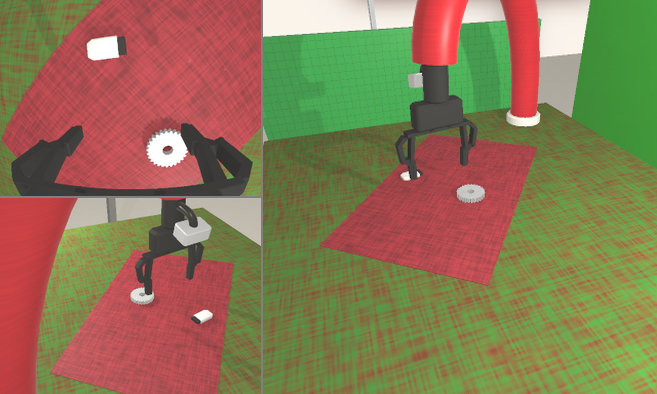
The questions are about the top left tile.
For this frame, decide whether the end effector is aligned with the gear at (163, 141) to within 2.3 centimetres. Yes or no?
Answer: No
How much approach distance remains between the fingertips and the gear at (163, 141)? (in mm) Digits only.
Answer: 34
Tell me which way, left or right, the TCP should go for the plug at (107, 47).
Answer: left
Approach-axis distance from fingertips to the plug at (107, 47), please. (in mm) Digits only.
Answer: 36
